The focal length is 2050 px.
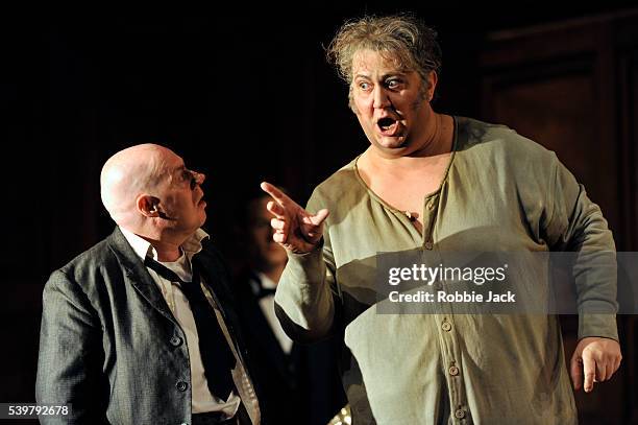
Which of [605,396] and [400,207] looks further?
[605,396]

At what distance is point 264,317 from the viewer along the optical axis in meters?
7.78

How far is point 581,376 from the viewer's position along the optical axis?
497 centimetres

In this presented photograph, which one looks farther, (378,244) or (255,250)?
(255,250)

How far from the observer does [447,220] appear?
16.7 feet

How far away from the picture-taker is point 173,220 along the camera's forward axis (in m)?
4.99

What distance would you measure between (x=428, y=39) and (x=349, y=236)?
541 millimetres

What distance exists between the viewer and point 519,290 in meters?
5.06

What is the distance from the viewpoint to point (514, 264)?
5.07 m

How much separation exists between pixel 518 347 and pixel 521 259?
224 mm

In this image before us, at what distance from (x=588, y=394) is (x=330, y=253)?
391cm

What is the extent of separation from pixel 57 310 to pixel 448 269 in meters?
0.98

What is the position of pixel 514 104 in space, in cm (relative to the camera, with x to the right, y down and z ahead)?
(89, -49, 937)

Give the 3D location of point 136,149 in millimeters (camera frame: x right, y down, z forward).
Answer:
(-446, -152, 5004)

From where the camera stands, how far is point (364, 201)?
17.4 ft

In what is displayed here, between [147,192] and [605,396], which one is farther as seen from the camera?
[605,396]

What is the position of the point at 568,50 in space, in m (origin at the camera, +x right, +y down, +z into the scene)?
(1.11, -0.72, 9.11)

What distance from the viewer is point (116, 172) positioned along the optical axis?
495 cm

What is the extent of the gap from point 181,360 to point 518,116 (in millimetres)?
4762

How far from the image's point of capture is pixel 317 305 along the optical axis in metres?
5.01

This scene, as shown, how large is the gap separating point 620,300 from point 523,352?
1.83 ft
